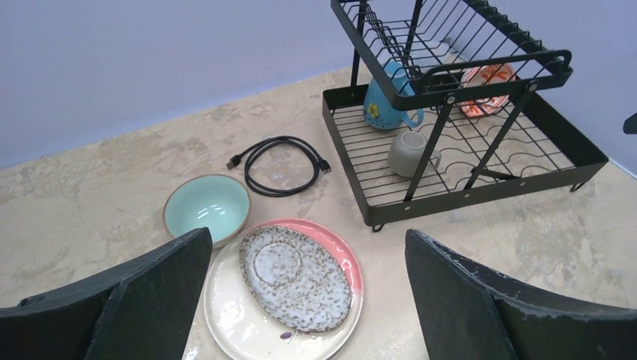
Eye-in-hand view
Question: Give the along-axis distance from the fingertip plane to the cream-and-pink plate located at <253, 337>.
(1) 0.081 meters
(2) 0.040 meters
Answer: 2

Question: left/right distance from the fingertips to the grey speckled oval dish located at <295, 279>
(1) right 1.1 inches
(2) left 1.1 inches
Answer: 2

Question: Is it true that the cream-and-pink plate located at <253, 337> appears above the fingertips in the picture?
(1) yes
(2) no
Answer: 2

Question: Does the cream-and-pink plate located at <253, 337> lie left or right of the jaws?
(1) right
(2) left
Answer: 2

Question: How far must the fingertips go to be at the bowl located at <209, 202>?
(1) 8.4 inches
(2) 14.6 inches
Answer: 2

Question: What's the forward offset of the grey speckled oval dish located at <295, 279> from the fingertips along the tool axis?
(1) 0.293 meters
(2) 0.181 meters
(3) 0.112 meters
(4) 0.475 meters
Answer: 3

